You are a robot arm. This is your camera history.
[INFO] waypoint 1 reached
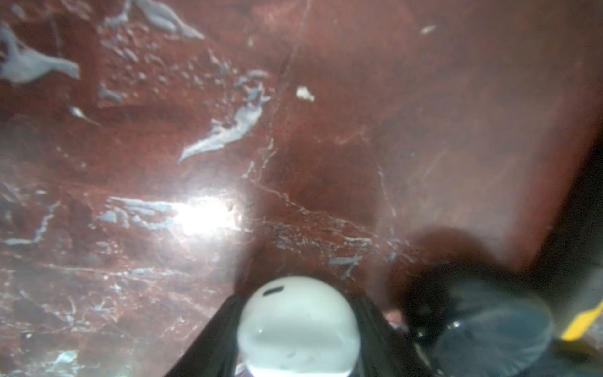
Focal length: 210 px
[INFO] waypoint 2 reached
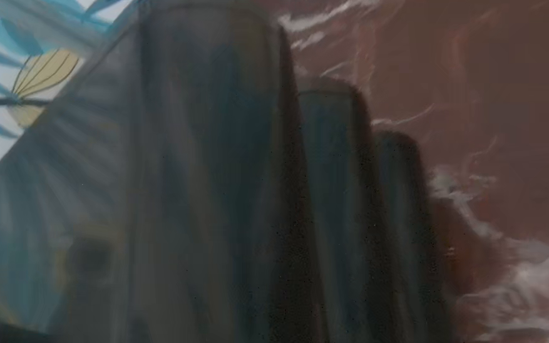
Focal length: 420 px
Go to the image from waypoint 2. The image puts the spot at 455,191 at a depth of 25 cm.
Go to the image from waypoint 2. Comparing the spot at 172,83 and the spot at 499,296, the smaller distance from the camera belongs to the spot at 172,83.
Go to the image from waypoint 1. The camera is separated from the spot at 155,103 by 7 cm.
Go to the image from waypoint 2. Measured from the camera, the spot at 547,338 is 20 cm away.
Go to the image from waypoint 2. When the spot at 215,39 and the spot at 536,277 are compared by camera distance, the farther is the spot at 536,277.
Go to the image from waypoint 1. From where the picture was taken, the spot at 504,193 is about 8 cm away.
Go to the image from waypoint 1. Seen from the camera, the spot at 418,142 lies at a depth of 7 cm.
